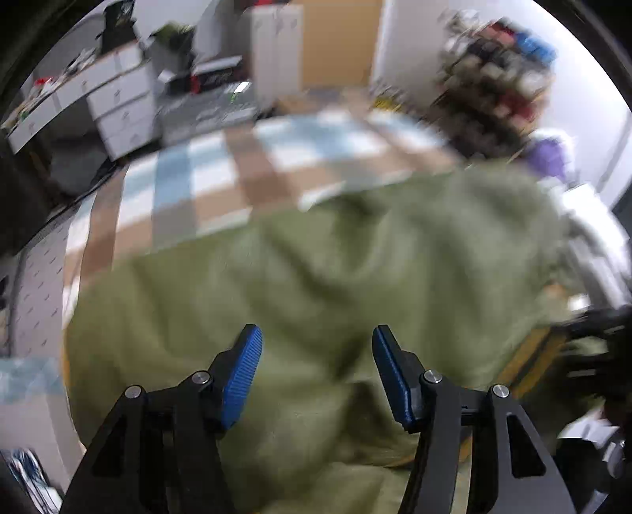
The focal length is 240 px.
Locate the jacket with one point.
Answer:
(336, 277)

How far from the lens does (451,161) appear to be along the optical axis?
29.1cm

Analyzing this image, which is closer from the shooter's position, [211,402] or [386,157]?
[211,402]

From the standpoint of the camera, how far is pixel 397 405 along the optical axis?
6.9 cm

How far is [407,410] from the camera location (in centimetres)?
6.2

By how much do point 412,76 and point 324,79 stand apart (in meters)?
0.714

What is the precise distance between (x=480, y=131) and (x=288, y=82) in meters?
1.103

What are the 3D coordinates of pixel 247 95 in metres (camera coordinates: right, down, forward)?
(-0.313, -0.762, 0.842)

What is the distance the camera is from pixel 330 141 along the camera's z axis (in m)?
0.276

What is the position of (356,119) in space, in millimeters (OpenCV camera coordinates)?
(60, -229, 324)

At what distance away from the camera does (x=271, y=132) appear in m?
0.281

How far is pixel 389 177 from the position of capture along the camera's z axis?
0.806ft

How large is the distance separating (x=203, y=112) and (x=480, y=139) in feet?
4.645

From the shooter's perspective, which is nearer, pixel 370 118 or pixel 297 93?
pixel 370 118

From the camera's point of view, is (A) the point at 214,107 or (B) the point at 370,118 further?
(A) the point at 214,107

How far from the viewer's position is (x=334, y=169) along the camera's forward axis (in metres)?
0.245

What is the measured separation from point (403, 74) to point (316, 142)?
1913mm

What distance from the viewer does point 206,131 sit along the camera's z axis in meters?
0.879
